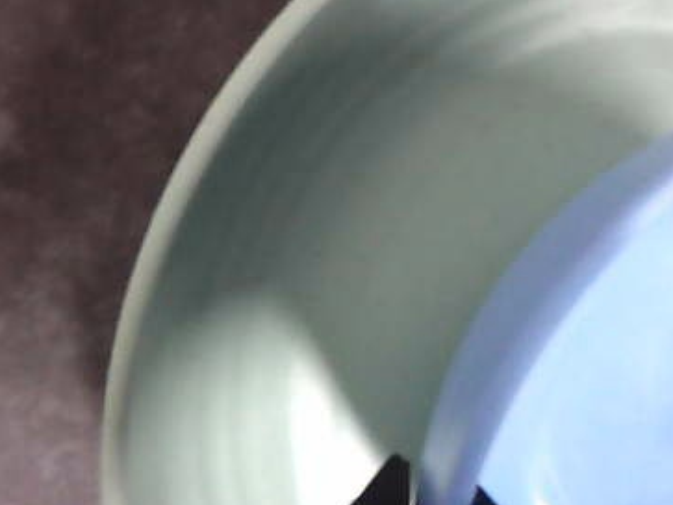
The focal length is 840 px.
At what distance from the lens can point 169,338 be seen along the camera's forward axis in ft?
0.432

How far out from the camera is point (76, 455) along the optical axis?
15.0 cm

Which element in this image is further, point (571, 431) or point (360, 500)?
point (571, 431)

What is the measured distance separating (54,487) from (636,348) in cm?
10.8

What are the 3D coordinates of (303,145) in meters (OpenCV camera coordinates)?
(-0.005, -0.017, 0.136)

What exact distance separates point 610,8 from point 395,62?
4.0 cm

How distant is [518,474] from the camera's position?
15.3cm

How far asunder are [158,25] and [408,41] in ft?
0.131

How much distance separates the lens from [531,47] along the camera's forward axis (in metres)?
0.147

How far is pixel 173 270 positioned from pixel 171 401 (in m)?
0.023

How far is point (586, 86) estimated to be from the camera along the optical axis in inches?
5.96

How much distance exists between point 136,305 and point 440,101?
0.207ft

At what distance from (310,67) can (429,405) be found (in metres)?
0.067

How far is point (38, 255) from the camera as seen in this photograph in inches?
5.63

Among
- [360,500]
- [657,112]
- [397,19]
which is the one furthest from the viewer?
[657,112]

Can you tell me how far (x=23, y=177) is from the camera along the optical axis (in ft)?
0.460

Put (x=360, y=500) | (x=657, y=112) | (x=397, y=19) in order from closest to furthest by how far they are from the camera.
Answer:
(x=360, y=500)
(x=397, y=19)
(x=657, y=112)

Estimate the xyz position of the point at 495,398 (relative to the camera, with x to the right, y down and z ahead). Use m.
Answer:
(0.018, 0.016, 0.092)

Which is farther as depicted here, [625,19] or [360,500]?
[625,19]

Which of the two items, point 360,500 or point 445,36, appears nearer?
point 360,500

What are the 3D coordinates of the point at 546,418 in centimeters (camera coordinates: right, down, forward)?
(3.9, 3.1, 15.4)

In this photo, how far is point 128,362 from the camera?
126 millimetres

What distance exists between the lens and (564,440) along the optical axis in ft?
0.511
